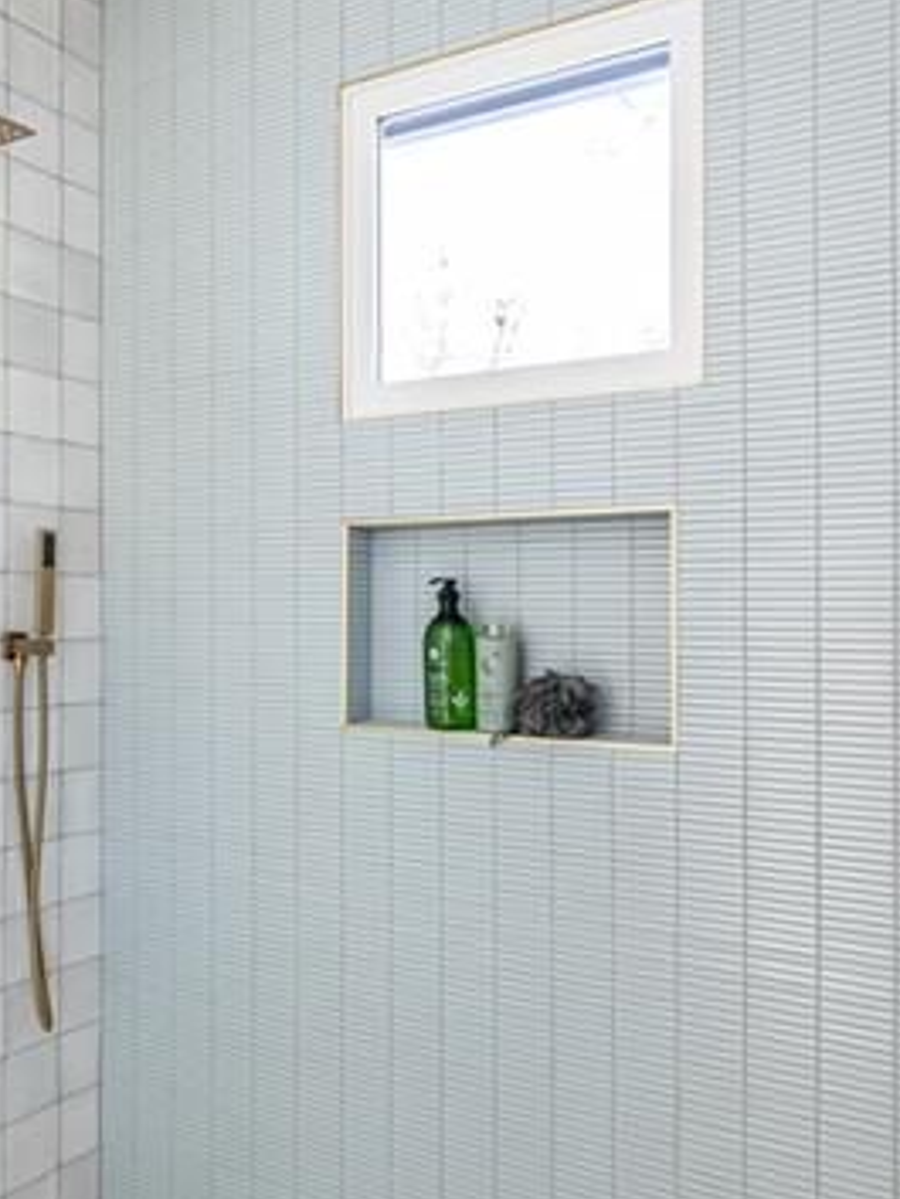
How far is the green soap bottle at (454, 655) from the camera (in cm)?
202.9
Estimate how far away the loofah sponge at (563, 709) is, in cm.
192.3
